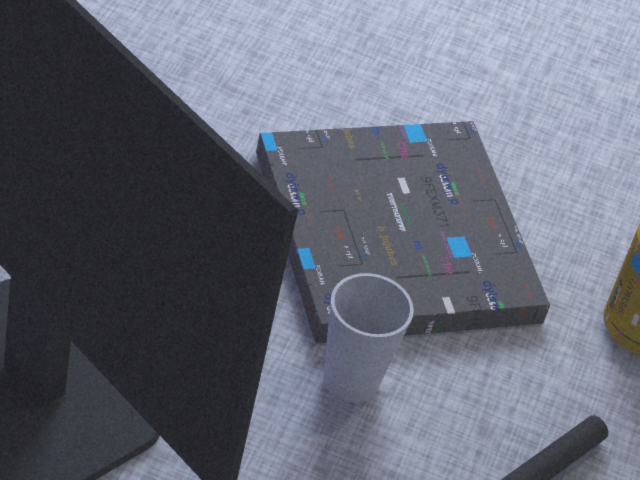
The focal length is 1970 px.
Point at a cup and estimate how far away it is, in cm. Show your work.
Pixel: (355, 349)
Endpoints: (331, 392), (385, 277)
Span in the image = sqrt((385 - 331)^2 + (392 - 277)^2) = 127 px
Physical span ≈ 11.8 cm
Depth = focal length * physical span / span in the image = 1970 * 11.8 / 127 = 183.0 cm
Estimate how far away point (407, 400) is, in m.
1.77
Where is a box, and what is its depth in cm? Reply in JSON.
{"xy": [404, 223], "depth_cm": 187.9}
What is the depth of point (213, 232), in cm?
133.0
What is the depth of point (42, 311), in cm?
160.4
